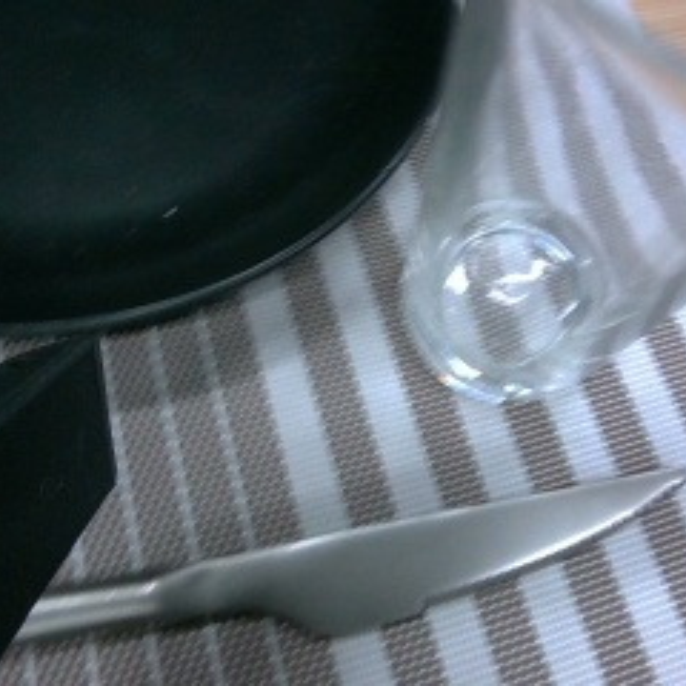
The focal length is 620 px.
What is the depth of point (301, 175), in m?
0.164
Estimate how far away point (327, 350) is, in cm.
16.2
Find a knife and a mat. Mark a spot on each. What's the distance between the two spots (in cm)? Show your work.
Knife: pixel (353, 564), depth ~ 14.0 cm
Mat: pixel (238, 415), depth ~ 15.5 cm
Difference in the image plane ~ 4.3 cm
Depth difference = 15.5 - 14.0 = 1.5 cm
Total distance = sqrt(difference in the image plane**2 + depth difference**2) = sqrt(4.3**2 + 1.5**2) = 4.6 cm
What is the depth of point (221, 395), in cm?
15.6
